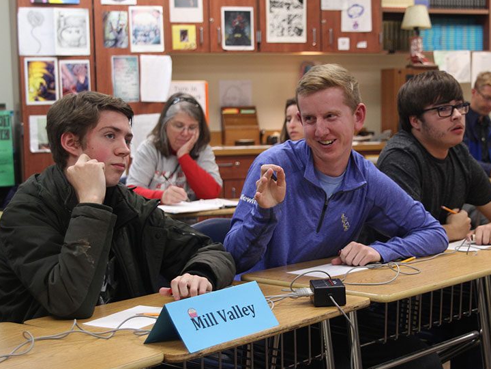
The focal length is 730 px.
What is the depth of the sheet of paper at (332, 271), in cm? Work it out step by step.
Opposite edges: (287, 273), (367, 268)
Real size ~ 22.0 cm
Size in pixels = sqrt((367 - 287)**2 + (273 - 268)**2) = 80 px
Distance from the camera = focal length * real size / size in pixels = 730 * 22.0 / 80 = 200.8 cm
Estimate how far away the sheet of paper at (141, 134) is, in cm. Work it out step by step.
Opposite edges: (155, 113), (133, 157)
Real size ~ 36.8 cm
Size in pixels = sqrt((155 - 133)**2 + (157 - 113)**2) = 49 px
Distance from the camera = focal length * real size / size in pixels = 730 * 36.8 / 49 = 548.2 cm
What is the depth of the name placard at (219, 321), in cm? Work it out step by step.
Opposite edges: (144, 342), (271, 309)
Real size ~ 24.9 cm
Size in pixels = sqrt((271 - 144)**2 + (342 - 309)**2) = 131 px
Distance from the camera = focal length * real size / size in pixels = 730 * 24.9 / 131 = 138.8 cm
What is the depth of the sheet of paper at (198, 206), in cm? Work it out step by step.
Opposite edges: (162, 209), (238, 202)
Real size ~ 36.9 cm
Size in pixels = sqrt((238 - 162)**2 + (209 - 202)**2) = 76 px
Distance from the camera = focal length * real size / size in pixels = 730 * 36.9 / 76 = 354.4 cm
